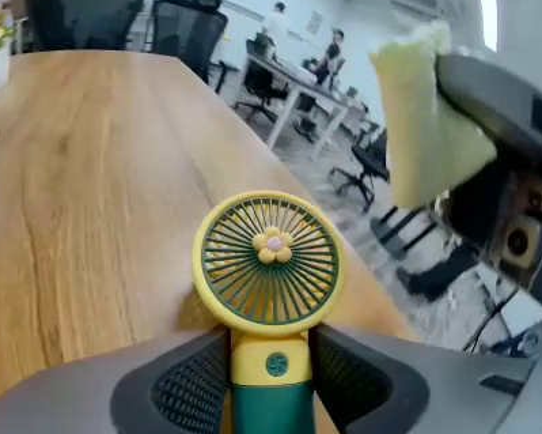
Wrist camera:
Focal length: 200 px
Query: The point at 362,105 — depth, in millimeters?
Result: 4347
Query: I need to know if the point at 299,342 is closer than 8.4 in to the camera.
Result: yes
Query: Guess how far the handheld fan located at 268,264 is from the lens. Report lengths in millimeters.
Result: 105
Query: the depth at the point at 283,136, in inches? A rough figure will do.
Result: 113
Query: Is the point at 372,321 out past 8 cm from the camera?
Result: yes
